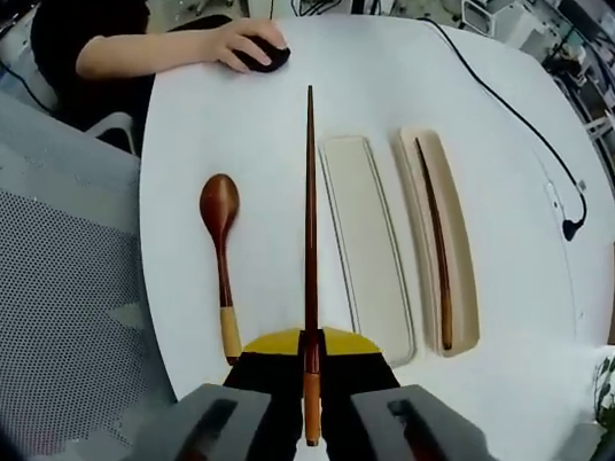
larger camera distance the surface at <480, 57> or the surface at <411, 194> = The surface at <480, 57>
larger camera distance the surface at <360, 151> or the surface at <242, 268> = The surface at <360, 151>
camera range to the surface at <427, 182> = 0.225 metres
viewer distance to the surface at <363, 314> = 0.204 metres
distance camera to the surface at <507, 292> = 0.209 metres
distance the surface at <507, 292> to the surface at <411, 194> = 0.175 metres
